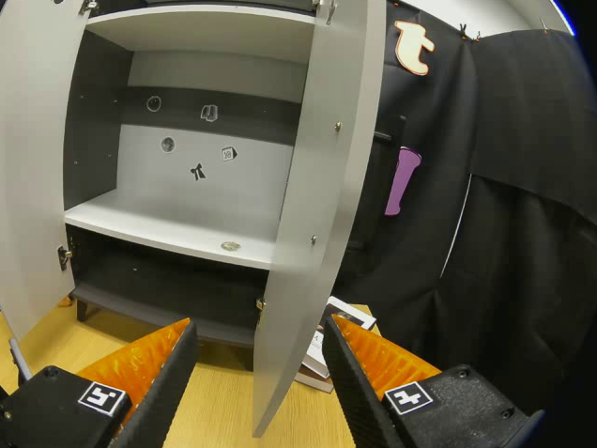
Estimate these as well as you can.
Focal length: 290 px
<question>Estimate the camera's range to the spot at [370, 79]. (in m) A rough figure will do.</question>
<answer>0.16</answer>
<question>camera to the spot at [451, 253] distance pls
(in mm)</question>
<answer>1116</answer>
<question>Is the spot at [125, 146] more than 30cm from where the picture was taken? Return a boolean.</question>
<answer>true</answer>
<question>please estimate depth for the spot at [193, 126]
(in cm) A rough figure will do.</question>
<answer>63</answer>
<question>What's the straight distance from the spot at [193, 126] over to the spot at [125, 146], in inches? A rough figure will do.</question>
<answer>8</answer>
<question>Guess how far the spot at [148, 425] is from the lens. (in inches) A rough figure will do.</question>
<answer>2</answer>
